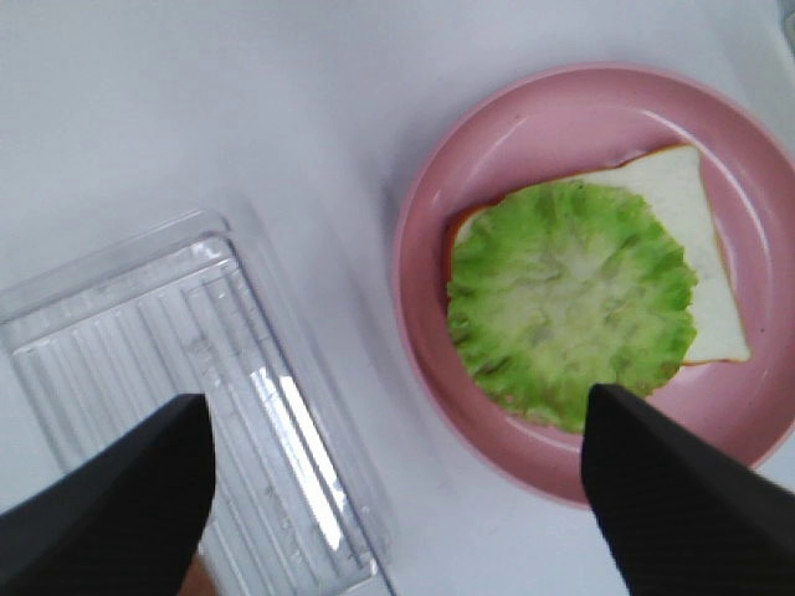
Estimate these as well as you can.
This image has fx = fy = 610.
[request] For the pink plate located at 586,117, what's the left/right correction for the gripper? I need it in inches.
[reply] 3.9 inches right.
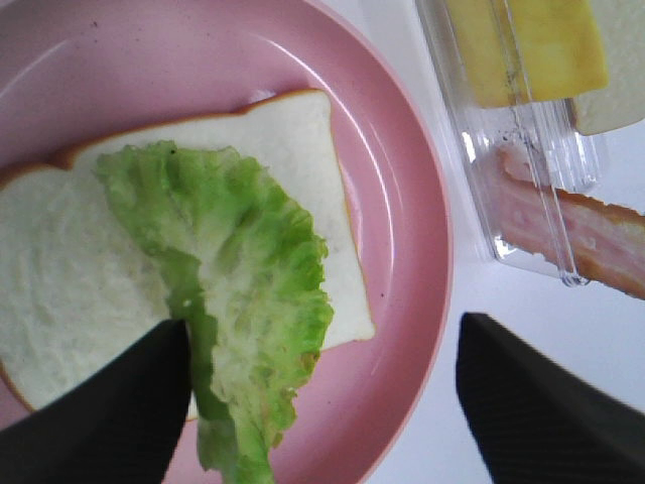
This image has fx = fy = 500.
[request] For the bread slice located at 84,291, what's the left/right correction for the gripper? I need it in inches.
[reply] 2.8 inches left.
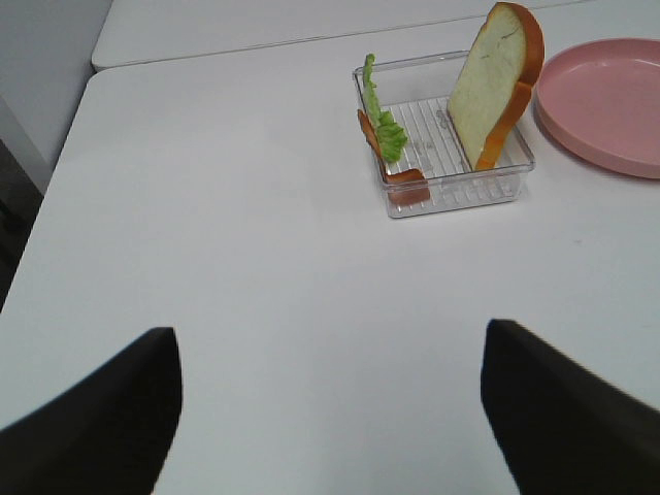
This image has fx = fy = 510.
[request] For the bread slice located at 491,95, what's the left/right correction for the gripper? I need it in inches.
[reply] 6.1 inches right.
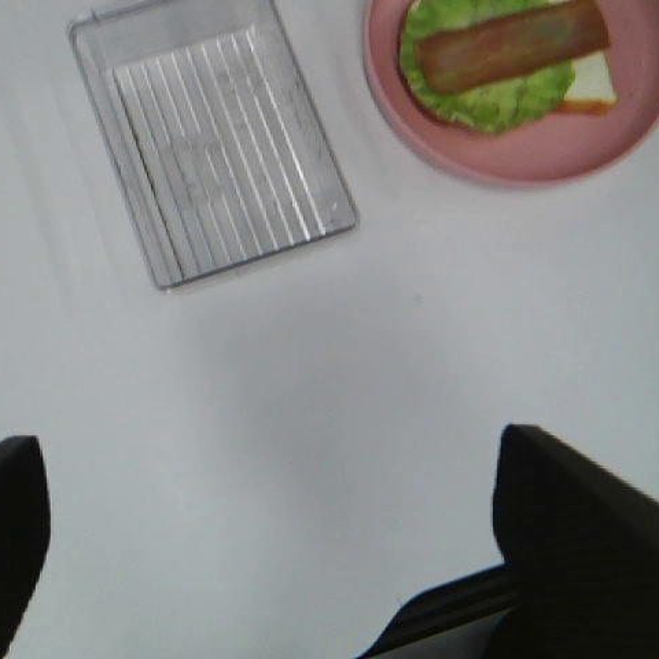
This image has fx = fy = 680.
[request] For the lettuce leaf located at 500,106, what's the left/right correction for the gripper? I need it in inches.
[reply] 6.2 inches right.
